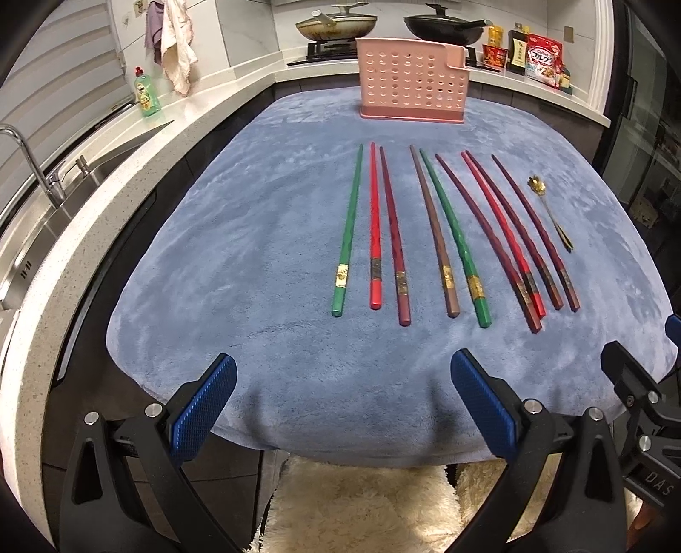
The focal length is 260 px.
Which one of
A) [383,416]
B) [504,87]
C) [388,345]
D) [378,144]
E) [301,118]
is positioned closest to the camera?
[383,416]

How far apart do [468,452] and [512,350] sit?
0.074 metres

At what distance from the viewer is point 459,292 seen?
0.175 metres

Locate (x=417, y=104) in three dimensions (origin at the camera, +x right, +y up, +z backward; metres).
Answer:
(0.125, 0.281, -0.350)

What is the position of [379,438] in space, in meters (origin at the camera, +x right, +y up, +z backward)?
(0.021, -0.092, -0.126)

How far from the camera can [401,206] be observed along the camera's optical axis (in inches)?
9.16

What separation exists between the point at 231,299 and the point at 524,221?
0.281 meters

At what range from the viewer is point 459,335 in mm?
156

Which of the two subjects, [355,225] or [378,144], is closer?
[355,225]

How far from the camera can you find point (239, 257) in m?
0.212

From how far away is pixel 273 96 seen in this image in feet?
2.220

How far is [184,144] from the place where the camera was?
33.7cm

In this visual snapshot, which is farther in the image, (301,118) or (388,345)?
(301,118)

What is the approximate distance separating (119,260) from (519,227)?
1.463 ft

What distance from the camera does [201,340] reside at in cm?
16.8

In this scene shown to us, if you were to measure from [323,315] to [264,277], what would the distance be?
58 mm

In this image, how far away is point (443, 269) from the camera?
0.598ft
